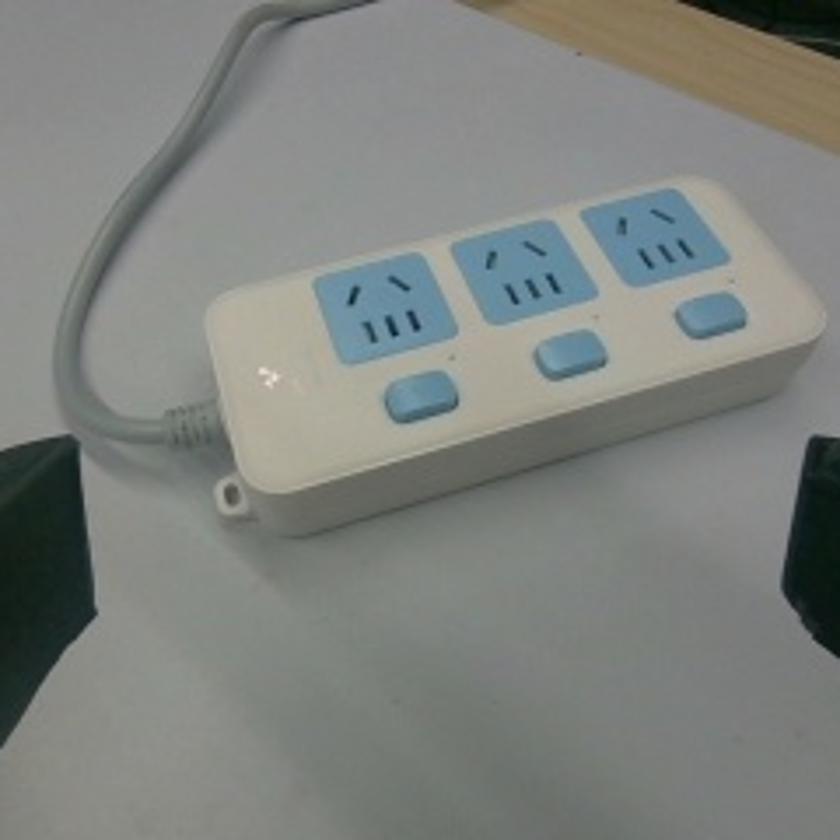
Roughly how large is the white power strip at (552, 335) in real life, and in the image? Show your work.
True size ≈ 16.4 cm
Edge pixels: (224, 423), (793, 272)
Size in pixels = √((793 − 224)² + (423 − 272)²) = 589 px
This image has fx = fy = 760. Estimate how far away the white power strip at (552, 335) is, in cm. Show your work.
Depth = focal length × true size / size in pixels = 760 × 16.4 / 589 = 21.2 cm
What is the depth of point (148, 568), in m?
0.208
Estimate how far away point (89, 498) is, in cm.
22.0
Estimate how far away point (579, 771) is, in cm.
17.6
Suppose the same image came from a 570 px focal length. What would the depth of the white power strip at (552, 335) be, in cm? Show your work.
Depth = focal length × true size / size in pixels = 570 × 16.4 / 589 = 15.9 cm
